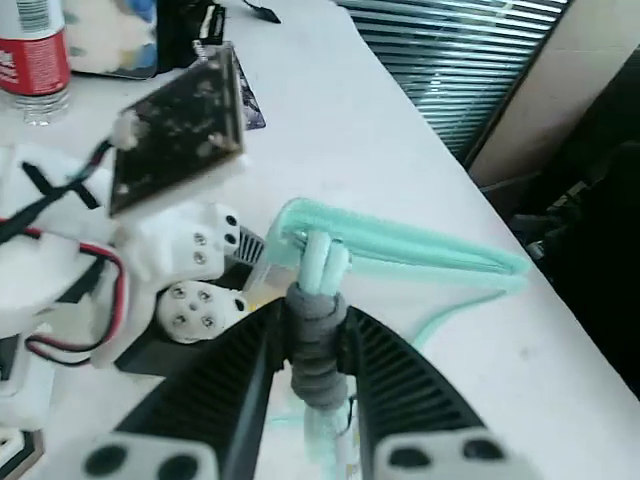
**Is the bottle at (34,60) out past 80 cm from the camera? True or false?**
false

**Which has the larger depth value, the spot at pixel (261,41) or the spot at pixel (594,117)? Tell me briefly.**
That would be the spot at pixel (594,117).

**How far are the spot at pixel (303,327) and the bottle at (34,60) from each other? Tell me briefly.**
My estimate is 36.9 cm.

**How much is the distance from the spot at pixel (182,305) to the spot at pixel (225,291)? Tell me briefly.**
Just about 2.3 cm.

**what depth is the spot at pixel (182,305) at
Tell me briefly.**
15.8 cm, roughly.

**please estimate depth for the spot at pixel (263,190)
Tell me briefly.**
I'd say 44.7 cm.

